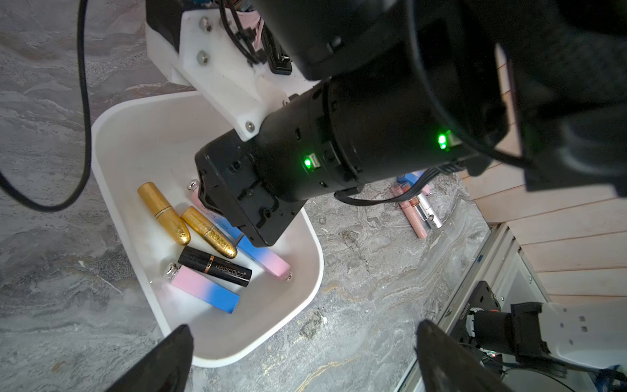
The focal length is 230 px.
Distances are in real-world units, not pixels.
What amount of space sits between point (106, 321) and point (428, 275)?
46.7cm

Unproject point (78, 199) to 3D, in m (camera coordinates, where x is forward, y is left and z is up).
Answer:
(0.220, 0.238, -0.003)

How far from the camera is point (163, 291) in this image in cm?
23.0

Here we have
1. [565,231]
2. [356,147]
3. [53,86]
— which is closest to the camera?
[356,147]

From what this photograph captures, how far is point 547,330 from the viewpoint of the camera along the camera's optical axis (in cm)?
33.2

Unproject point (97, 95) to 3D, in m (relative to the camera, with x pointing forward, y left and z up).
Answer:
(0.254, 0.248, 0.109)

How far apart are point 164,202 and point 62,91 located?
0.520 feet

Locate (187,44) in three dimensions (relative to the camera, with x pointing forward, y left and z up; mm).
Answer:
(121, 68, 76)

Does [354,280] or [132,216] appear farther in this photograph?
[354,280]

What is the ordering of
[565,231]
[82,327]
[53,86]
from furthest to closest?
[565,231]
[53,86]
[82,327]

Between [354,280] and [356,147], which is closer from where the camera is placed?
[356,147]

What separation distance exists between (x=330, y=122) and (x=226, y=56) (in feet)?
0.262

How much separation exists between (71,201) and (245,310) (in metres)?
0.205

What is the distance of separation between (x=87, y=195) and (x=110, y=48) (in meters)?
0.178

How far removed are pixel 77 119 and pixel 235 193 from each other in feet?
0.821

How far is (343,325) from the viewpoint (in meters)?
0.319

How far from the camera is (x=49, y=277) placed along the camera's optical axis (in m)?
0.195

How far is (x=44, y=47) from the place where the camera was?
24.3 centimetres

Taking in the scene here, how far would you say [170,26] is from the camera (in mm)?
120

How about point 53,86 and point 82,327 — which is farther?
point 53,86

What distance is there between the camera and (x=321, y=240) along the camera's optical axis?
0.340 metres

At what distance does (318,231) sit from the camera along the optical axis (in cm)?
34.2

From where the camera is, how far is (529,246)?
2.007 ft
